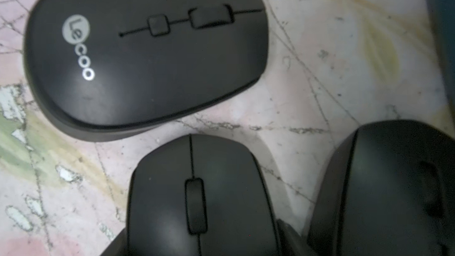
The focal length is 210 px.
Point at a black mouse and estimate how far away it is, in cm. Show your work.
Location: (147, 42)
Edge pixels: (28, 81), (262, 1)
Apparent size = √((262 - 28)² + (81 - 1)²) = 247 px
True size ≈ 8.8 cm
Depth = focal length × true size / apparent size = 210 × 8.8 / 247 = 7.5 cm
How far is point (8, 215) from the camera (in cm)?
10.1
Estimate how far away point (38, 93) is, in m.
0.07
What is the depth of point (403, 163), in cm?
7.6
